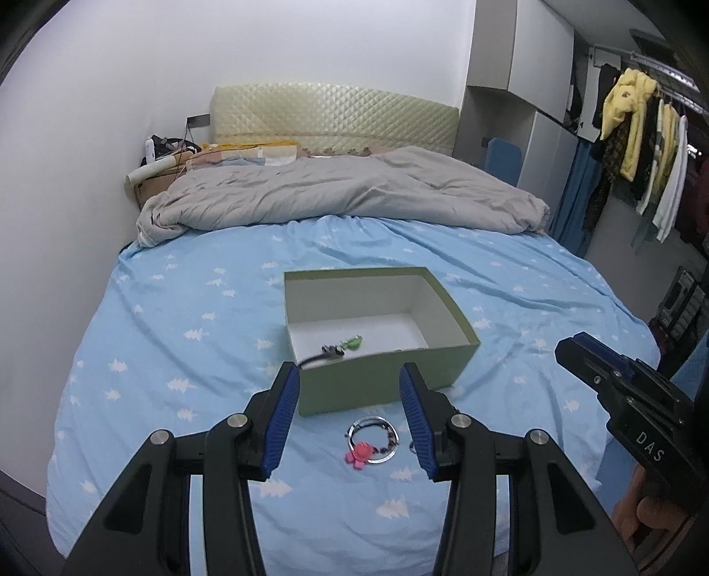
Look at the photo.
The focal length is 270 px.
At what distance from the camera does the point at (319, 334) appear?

It's about 45.1 centimetres away.

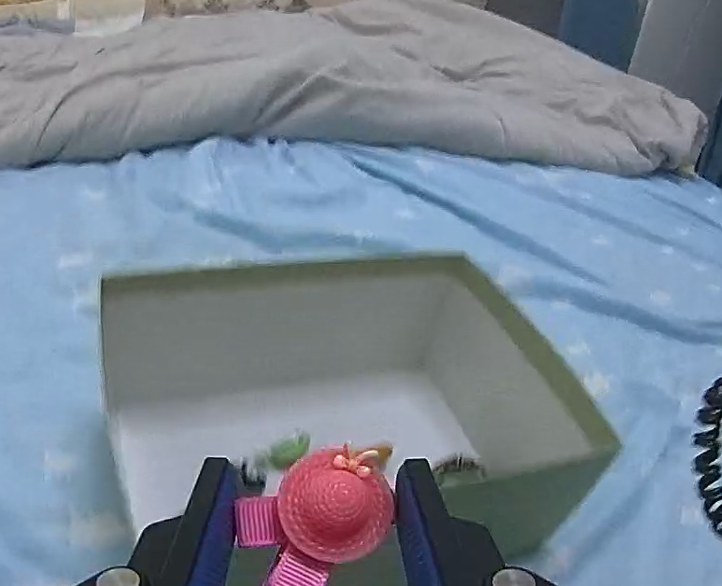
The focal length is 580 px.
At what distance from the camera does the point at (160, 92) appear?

It's about 67.1 centimetres away.

